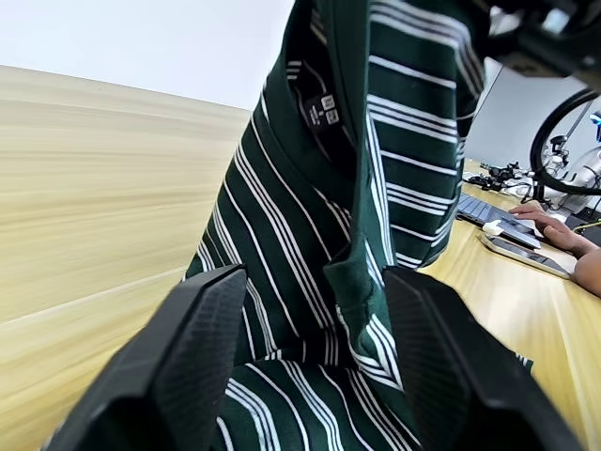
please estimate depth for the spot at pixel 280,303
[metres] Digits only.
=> 0.157
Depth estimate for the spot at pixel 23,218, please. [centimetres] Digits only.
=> 21.8
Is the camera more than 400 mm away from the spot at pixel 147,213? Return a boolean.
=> False
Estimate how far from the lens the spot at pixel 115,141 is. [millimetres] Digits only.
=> 402
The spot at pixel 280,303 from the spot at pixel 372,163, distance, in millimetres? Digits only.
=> 87
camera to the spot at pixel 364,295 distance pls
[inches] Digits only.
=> 5.3
